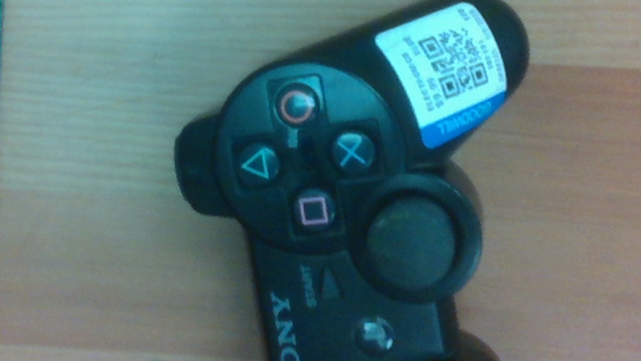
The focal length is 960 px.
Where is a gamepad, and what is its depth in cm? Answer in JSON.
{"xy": [330, 150], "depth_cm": 21.4}
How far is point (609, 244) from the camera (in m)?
0.256
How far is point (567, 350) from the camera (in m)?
0.257
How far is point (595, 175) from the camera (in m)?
0.256
